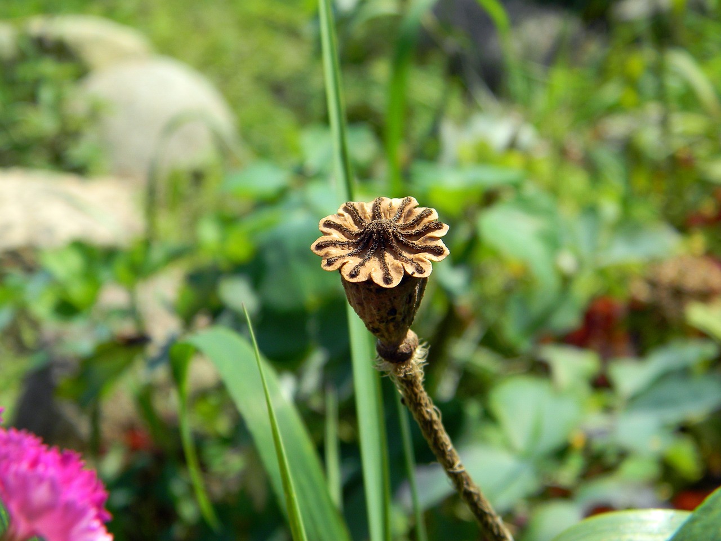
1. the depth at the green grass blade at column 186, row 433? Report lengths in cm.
Its depth is about 20.3 cm.
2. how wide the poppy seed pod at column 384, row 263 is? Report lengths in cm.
About 1.9 cm across.
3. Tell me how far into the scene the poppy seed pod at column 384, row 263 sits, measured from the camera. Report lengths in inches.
I'd estimate 5.2 in.
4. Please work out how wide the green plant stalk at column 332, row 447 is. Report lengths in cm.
Maybe 0.3 cm.
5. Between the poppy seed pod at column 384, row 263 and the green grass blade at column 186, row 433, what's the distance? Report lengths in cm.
approx 9.2 cm
